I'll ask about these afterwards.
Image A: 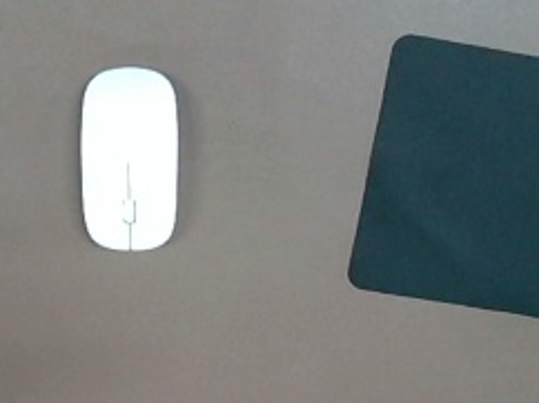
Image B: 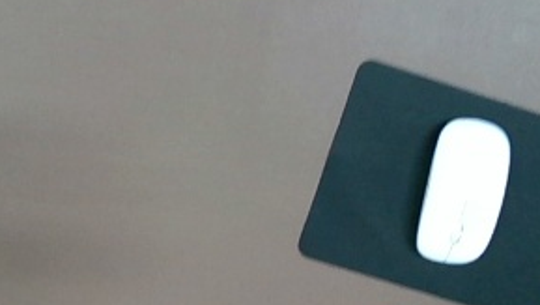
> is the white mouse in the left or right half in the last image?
right
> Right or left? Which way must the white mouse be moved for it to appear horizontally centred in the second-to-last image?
right
